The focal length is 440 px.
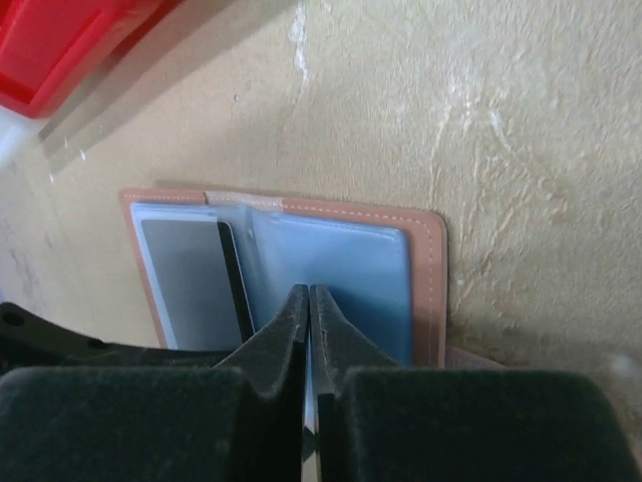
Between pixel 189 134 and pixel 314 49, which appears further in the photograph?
pixel 189 134

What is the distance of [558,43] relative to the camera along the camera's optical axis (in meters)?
0.087

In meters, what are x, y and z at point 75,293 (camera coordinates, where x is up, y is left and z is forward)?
(-0.045, 0.210, 0.366)

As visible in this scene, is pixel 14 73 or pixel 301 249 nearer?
pixel 301 249

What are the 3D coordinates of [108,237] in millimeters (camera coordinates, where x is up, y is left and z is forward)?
(2, 134, 272)

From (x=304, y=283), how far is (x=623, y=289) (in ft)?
0.309

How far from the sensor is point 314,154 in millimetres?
138

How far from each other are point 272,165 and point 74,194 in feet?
0.659

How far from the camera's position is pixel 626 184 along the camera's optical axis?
87 millimetres

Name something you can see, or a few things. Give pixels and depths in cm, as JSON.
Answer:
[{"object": "red bin", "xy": [31, 40], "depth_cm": 14.9}]

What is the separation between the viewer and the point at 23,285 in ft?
1.617

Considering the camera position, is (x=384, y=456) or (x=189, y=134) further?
(x=189, y=134)

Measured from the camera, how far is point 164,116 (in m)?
0.186

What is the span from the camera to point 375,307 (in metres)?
0.138

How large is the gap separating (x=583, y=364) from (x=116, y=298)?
286 millimetres

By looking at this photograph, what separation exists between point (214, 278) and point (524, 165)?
0.405ft

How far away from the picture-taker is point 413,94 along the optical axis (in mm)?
110

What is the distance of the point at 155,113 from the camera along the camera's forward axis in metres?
0.189
